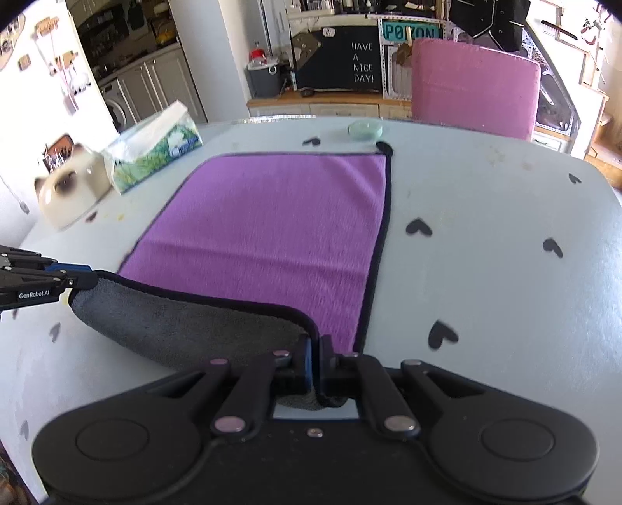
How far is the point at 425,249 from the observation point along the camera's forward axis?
25.7cm

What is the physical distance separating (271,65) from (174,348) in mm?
2142

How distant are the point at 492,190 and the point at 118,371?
45.6 cm

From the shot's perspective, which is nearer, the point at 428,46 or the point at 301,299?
the point at 301,299

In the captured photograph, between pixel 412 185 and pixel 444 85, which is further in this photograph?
pixel 444 85

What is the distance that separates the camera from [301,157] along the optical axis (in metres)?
0.369

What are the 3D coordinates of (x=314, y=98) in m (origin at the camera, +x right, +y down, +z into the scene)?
(-0.019, -1.201, 1.774)

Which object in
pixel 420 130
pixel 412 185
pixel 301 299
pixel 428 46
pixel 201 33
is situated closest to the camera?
pixel 301 299

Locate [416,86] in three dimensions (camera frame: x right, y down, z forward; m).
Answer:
(0.545, -1.010, 1.296)

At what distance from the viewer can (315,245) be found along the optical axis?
0.894 feet

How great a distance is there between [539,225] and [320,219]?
0.828 feet

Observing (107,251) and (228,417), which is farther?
(107,251)

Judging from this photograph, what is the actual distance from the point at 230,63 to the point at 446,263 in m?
2.163

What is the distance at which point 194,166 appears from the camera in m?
0.417

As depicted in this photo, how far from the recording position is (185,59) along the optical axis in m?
1.636

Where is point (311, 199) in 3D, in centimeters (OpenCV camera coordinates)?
(-0.6, -7.8, 31.4)

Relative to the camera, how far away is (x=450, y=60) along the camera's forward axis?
1.096 metres

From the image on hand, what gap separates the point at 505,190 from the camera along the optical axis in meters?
0.293

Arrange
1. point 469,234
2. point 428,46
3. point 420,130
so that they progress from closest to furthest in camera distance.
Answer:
point 469,234, point 420,130, point 428,46

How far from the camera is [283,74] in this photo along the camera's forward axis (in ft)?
5.968

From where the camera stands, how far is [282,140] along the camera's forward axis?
1.373 ft

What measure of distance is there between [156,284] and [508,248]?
36.4cm

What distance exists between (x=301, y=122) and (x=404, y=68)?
1449 millimetres
